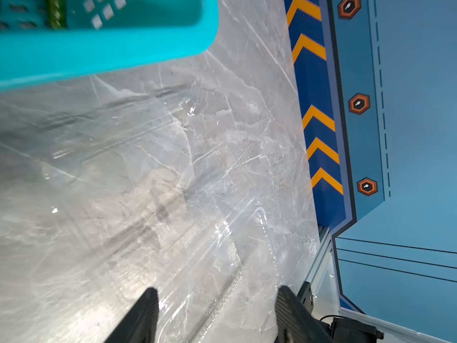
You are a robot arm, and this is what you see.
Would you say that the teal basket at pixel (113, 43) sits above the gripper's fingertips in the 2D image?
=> Yes.
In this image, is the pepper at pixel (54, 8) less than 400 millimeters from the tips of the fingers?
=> Yes.
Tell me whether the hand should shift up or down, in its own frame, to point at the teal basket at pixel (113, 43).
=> It's up in the gripper's frame.
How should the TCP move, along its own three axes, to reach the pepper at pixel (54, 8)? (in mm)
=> You'd move 117 millimeters to the left, 121 millimeters up and 122 millimeters forward.
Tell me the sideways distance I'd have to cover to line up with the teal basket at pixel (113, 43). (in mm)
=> Best guess: 41 millimeters to the left.
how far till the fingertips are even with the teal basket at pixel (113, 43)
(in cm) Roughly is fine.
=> Approx. 3 centimeters.
